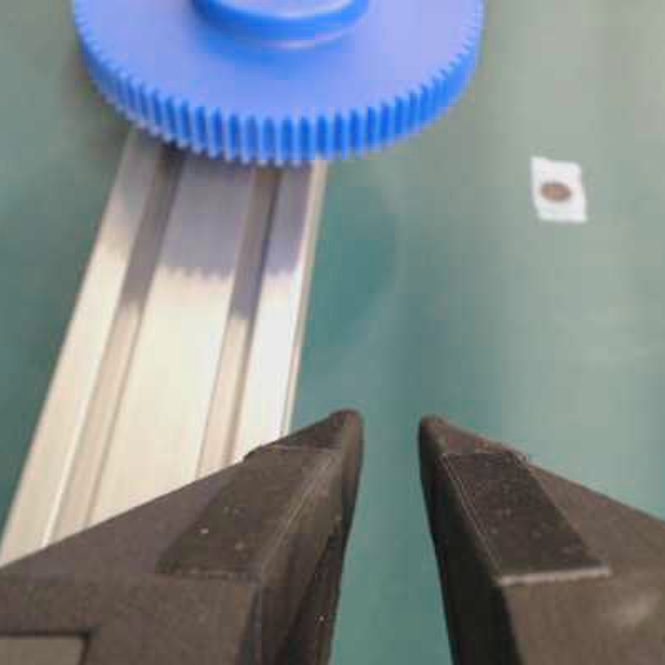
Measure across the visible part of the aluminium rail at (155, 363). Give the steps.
True size ≈ 6.8 cm
Edges: (67, 335), (294, 407)
Apparent size = sqrt((294 - 67)^2 + (407 - 335)^2) = 238 px
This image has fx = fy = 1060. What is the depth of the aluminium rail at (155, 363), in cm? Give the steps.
Distance = focal length * true size / apparent size = 1060 * 6.8 / 238 = 30.3 cm
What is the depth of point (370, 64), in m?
0.327
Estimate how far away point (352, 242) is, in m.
0.363
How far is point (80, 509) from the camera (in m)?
0.269
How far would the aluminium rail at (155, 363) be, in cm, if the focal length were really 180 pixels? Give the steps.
Distance = focal length * true size / apparent size = 180 * 6.8 / 238 = 5.1 cm
